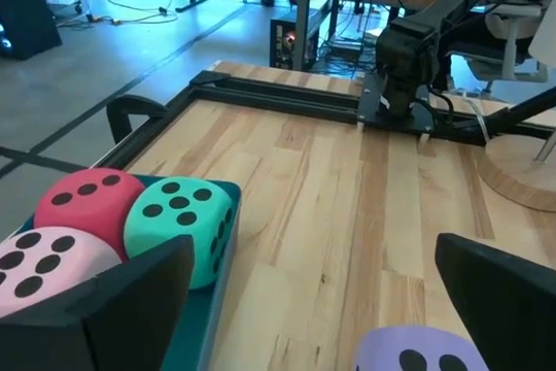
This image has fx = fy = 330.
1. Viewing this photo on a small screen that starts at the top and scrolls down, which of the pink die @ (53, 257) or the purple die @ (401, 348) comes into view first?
the pink die
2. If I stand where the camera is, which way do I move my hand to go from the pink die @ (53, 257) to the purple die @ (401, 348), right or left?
right
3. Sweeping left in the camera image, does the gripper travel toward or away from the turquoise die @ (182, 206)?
toward
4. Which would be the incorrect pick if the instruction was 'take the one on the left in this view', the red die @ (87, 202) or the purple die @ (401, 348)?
the purple die
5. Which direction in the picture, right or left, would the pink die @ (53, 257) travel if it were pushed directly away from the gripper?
left
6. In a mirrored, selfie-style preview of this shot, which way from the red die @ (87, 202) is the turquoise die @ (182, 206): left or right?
left
